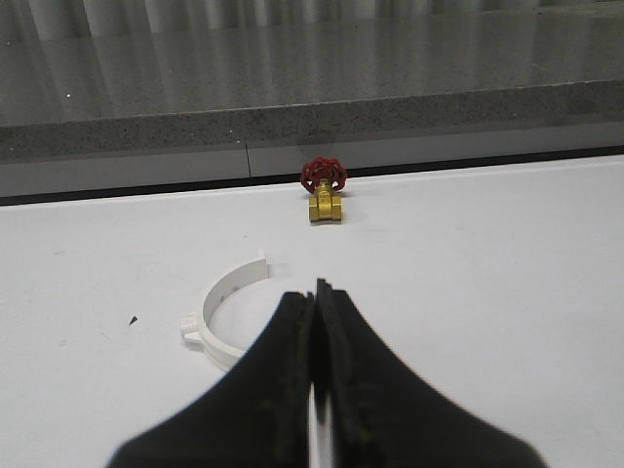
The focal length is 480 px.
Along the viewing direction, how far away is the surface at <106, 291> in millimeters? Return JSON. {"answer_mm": 419}
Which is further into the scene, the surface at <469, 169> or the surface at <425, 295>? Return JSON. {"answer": "surface at <469, 169>"}
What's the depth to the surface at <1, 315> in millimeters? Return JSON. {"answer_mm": 398}
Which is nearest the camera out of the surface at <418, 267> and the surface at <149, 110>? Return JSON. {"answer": "surface at <418, 267>"}
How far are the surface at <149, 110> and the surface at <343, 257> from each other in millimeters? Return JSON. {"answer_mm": 287}
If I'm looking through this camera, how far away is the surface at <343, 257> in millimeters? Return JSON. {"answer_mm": 439}
